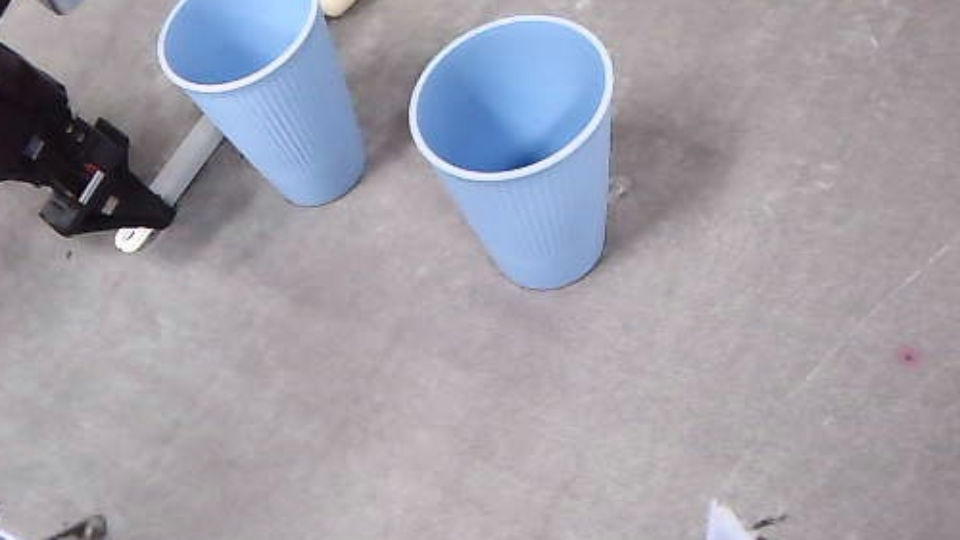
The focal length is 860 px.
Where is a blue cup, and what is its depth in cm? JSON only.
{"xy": [511, 108], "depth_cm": 40.0}
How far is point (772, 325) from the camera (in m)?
0.390
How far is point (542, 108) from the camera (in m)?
0.398
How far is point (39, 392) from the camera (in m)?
0.499
